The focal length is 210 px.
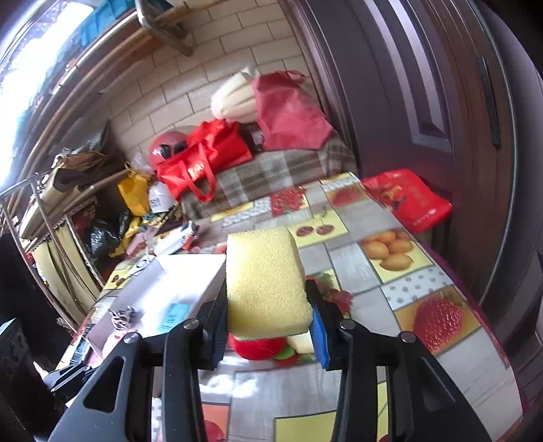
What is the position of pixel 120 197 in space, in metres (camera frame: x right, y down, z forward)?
(-0.978, -0.216, 1.119)

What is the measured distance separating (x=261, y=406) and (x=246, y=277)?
184 mm

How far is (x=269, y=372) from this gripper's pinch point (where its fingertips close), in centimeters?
15.5

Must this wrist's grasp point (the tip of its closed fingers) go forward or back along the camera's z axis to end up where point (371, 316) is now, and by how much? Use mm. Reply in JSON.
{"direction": "forward", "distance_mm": 96}

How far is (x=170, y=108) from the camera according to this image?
3.053ft

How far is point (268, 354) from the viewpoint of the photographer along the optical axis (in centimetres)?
21.0

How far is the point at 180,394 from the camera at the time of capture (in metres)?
0.040

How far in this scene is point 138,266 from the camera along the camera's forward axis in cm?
55.0

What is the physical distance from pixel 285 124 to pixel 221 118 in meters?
0.296

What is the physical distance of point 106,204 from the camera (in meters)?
1.053

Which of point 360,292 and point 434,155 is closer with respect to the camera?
point 360,292

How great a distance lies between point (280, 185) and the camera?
78.0 centimetres

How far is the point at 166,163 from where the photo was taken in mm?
783

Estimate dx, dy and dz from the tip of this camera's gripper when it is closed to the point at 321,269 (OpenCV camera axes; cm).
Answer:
(8.6, 2.8, 20.6)

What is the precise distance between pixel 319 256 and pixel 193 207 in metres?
0.664

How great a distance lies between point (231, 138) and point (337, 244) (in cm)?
60.7

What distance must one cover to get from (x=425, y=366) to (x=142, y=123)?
139.6 cm

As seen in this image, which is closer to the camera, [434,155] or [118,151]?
[434,155]

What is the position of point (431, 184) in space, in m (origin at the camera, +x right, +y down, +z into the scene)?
(0.530, -0.149, 0.522)

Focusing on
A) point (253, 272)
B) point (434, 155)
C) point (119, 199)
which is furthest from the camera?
point (119, 199)

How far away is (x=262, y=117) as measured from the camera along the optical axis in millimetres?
675

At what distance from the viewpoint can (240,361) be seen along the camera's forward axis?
0.767ft

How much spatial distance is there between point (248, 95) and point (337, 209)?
581 millimetres

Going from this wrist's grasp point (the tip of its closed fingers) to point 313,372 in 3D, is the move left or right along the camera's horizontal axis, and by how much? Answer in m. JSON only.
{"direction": "right", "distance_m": 0.049}

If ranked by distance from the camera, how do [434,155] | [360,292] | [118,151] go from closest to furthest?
[360,292] < [434,155] < [118,151]

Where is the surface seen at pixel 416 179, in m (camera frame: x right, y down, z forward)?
(0.512, -0.177, 0.582)

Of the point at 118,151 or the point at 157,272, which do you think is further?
the point at 118,151
